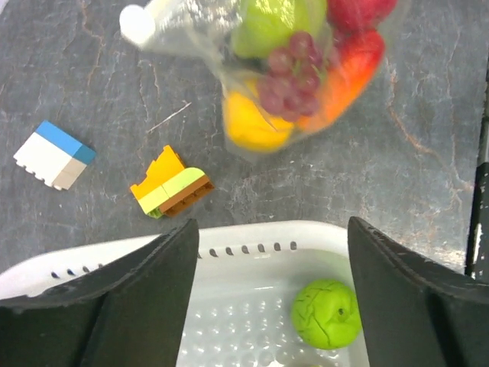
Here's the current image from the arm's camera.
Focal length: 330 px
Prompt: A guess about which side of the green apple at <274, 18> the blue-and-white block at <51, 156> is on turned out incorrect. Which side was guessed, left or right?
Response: right

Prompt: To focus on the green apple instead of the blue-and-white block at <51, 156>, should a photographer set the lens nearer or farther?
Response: nearer

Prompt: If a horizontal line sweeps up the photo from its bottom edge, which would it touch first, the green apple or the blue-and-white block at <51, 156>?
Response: the blue-and-white block

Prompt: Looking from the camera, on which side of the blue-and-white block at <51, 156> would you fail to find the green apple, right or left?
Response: left

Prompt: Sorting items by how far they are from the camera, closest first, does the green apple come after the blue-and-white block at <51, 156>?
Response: no

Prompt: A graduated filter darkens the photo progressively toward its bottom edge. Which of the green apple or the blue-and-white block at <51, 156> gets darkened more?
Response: the blue-and-white block

